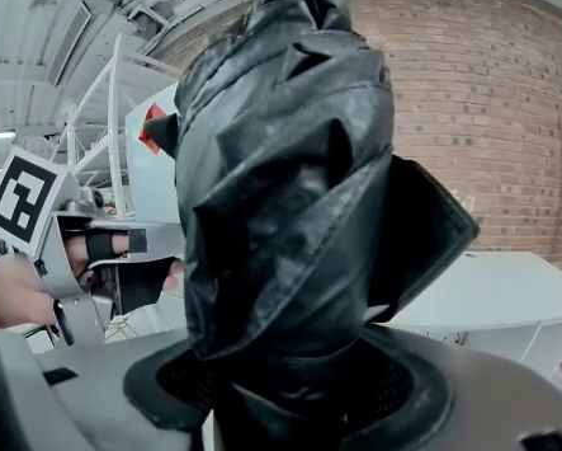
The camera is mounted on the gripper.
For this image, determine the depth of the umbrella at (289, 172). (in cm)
about 5.9 centimetres
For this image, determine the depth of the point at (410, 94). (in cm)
about 73.0 centimetres
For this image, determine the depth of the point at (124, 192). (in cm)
about 75.9 centimetres
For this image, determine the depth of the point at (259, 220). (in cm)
about 6.5 centimetres
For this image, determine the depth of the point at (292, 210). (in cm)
about 6.2 centimetres
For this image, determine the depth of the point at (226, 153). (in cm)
about 6.1 centimetres
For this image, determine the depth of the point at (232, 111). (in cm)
about 6.0 centimetres
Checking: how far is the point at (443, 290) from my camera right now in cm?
about 54.7 centimetres
